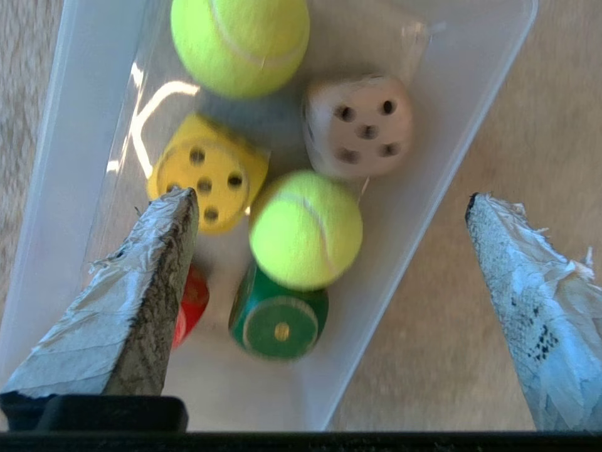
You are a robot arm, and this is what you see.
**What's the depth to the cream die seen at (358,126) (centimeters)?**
approximately 21.3 centimeters

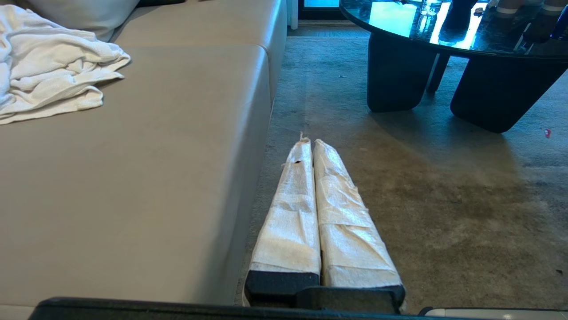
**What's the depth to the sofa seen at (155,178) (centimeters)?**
approximately 44.8 centimeters

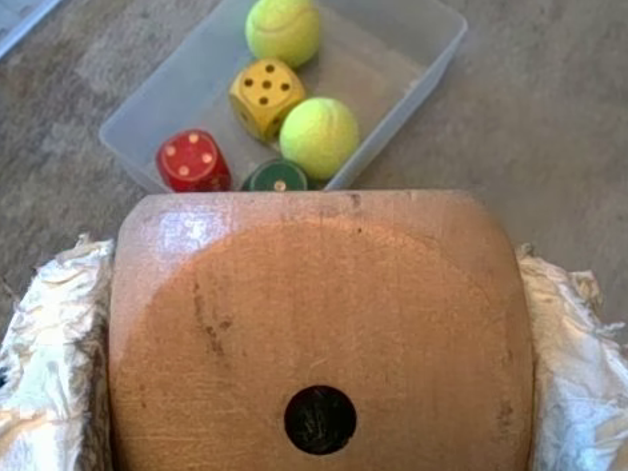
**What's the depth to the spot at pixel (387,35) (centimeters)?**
approximately 77.0 centimeters

